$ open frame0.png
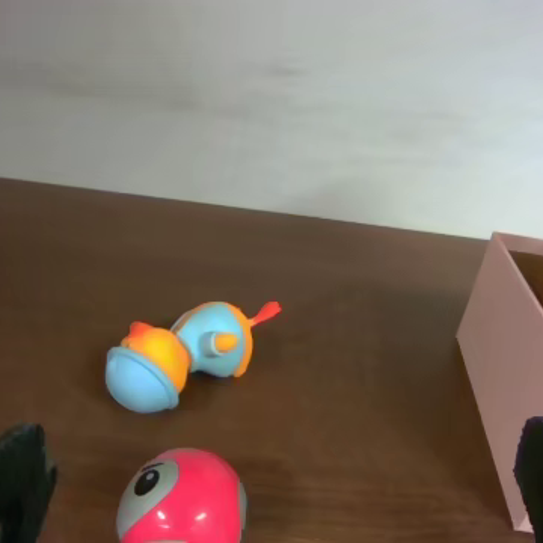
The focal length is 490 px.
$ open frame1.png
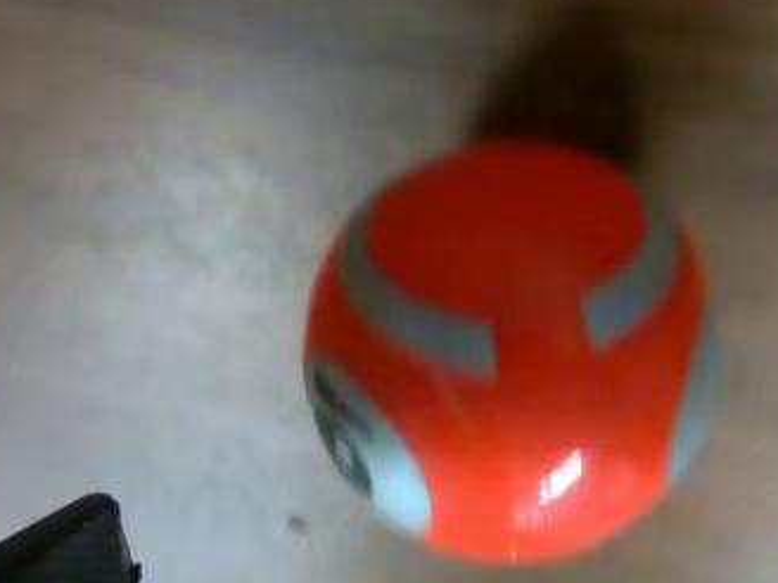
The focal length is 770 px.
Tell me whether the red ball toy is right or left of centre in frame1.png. right
